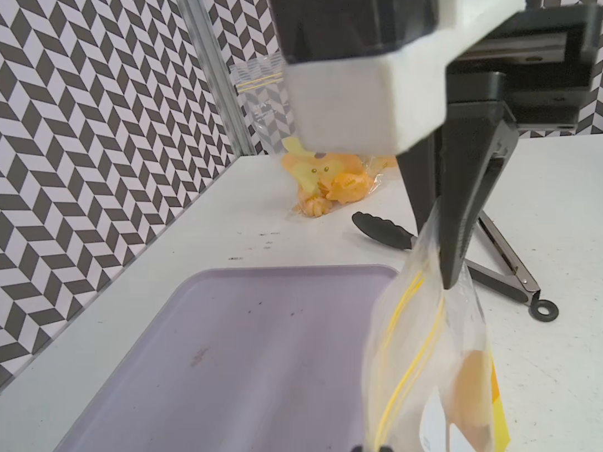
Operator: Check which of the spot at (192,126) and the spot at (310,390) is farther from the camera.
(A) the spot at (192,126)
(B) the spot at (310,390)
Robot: A
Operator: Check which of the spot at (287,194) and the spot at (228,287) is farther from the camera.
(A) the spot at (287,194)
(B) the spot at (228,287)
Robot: A
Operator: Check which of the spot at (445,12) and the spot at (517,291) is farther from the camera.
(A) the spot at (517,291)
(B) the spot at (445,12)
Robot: A
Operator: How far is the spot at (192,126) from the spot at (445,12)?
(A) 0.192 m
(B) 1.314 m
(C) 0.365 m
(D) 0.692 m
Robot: D
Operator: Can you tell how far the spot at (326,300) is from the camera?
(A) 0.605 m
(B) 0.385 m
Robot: B
